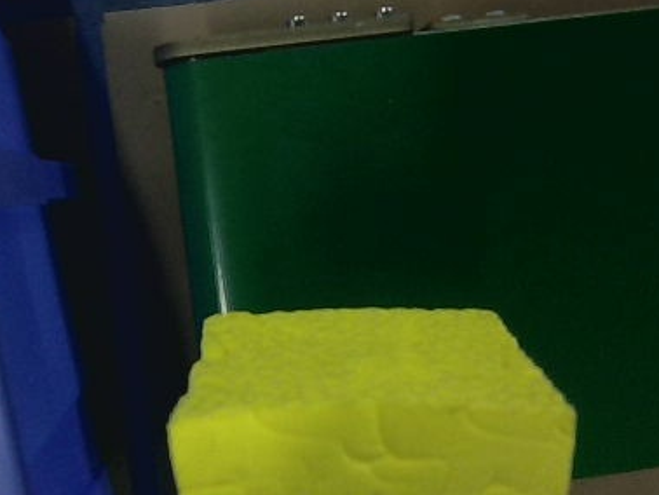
3D distance between the spot at pixel column 651, row 155 and the spot at pixel column 197, row 457 (metres) = 0.20
which farther the spot at pixel column 149, row 333 or the spot at pixel column 651, row 155 = spot at pixel column 149, row 333
the spot at pixel column 149, row 333 to the spot at pixel column 605, row 89 dist (metres) = 0.19
depth excess of the spot at pixel column 614, row 117 over the spot at pixel column 197, row 457 (metres) = 0.14
the spot at pixel column 361, row 422 range from camera (metres) = 0.12
less depth (the spot at pixel column 149, row 192 vs the spot at pixel column 605, row 89) = spot at pixel column 605, row 89
true distance the spot at pixel column 361, row 422 to the spot at pixel column 149, row 192 (metres) = 0.22
